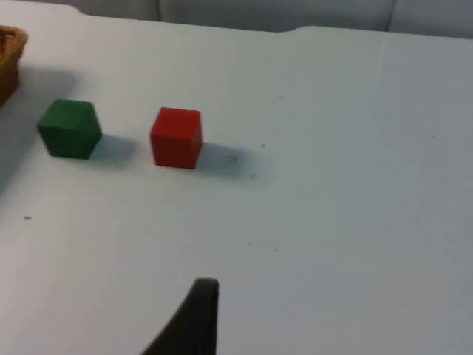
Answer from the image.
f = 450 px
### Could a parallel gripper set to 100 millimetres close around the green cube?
Yes

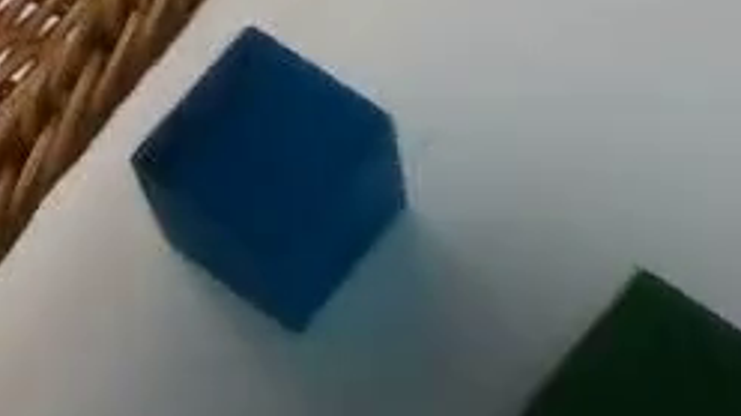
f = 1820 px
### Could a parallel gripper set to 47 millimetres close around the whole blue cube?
No

